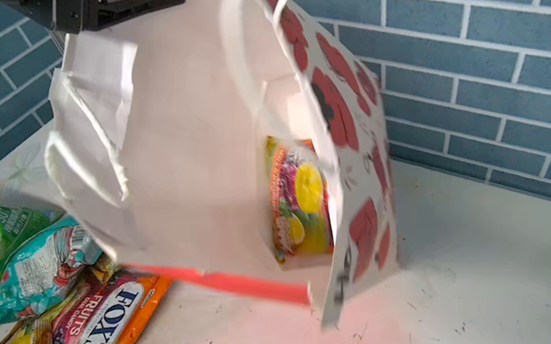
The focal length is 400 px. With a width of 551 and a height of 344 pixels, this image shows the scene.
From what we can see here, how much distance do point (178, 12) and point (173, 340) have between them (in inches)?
12.37

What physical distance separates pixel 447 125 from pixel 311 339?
0.31 meters

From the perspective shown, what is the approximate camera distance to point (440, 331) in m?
0.38

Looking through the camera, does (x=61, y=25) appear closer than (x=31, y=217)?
Yes

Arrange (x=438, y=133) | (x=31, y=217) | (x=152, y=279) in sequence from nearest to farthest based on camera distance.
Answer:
(x=152, y=279) → (x=438, y=133) → (x=31, y=217)

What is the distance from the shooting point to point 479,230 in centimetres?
45.0

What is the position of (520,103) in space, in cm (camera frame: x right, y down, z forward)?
(28.3, -7.3, 42.4)

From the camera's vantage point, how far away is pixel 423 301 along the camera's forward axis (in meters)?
0.41

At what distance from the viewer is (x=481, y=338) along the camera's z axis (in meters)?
0.37

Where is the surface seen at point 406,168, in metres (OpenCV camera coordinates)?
(0.189, -0.003, 0.540)

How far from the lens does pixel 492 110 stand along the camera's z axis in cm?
44.9

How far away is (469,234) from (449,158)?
12.1cm

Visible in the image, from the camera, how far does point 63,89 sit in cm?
29.4

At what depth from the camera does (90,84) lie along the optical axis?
29.8 centimetres

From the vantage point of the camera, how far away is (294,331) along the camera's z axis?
0.42 meters

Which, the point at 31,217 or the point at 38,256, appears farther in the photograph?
the point at 31,217

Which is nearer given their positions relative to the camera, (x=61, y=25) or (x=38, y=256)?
(x=61, y=25)

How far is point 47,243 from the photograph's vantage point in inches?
18.82

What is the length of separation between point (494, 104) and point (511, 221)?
136 mm

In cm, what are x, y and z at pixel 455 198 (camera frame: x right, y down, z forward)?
(23.8, 3.4, 48.8)

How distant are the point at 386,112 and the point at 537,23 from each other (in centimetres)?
21.2

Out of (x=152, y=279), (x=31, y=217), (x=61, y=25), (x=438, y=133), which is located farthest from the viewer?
(x=31, y=217)

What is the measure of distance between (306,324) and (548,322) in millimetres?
252
